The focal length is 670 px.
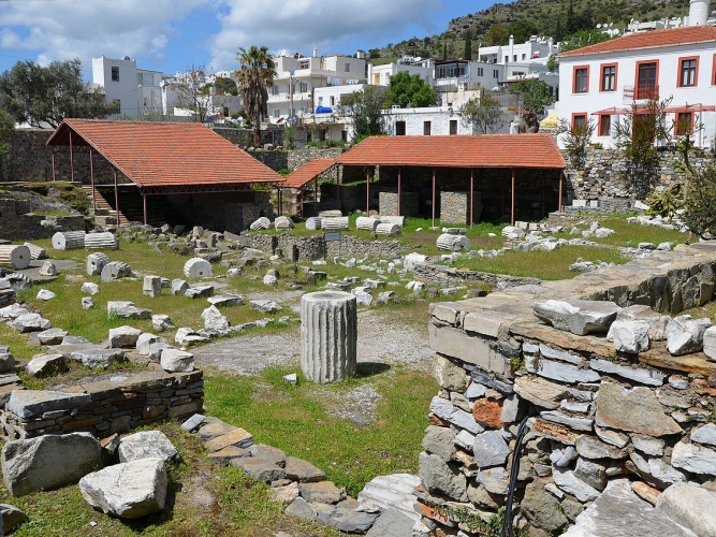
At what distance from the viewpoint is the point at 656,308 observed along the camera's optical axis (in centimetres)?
758

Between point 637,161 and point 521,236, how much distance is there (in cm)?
770

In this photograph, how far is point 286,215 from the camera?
1440 inches

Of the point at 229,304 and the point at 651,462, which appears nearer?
the point at 651,462

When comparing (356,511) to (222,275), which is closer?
(356,511)

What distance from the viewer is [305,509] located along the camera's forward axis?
636 centimetres

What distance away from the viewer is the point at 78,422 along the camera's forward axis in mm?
7218

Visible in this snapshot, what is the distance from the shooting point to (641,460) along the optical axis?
4.41 m

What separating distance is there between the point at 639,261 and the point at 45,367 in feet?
25.3

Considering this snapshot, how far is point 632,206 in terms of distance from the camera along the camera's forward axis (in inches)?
1106

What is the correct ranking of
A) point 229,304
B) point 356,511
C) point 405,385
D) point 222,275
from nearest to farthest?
point 356,511, point 405,385, point 229,304, point 222,275

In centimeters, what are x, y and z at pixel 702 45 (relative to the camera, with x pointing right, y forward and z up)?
(1656, 3230, 1070)

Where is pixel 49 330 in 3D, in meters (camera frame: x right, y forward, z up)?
(-5.37, 11.75, -1.08)

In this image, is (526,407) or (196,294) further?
(196,294)

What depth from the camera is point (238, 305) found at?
16742mm

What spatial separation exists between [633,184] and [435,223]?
8786 mm

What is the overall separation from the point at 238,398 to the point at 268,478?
3.40 m

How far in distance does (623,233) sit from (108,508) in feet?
64.8

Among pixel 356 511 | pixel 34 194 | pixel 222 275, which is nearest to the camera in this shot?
pixel 356 511

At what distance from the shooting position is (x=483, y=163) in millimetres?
30205

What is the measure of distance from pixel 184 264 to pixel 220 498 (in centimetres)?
1690

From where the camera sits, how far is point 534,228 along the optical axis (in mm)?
27030

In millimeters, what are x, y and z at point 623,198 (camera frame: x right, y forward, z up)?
(11583, 29378, 3072)
